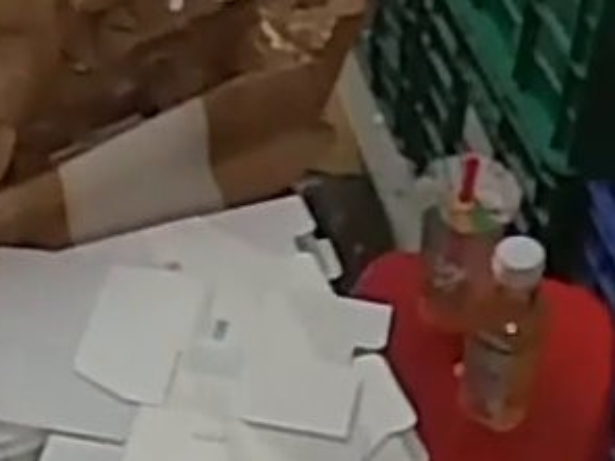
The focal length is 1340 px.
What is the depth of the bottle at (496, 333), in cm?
118.5
